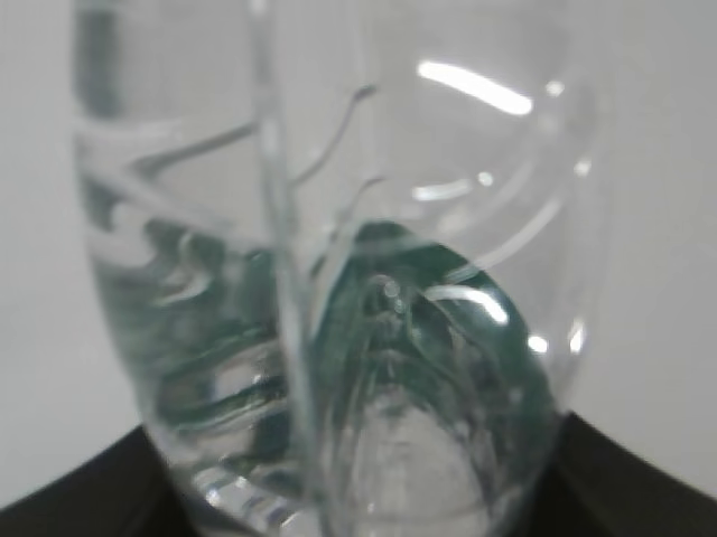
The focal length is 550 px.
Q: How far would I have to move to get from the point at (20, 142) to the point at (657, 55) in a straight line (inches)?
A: 12.6 inches
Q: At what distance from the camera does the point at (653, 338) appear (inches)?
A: 9.2 inches
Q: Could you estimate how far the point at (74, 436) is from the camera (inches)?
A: 11.0 inches
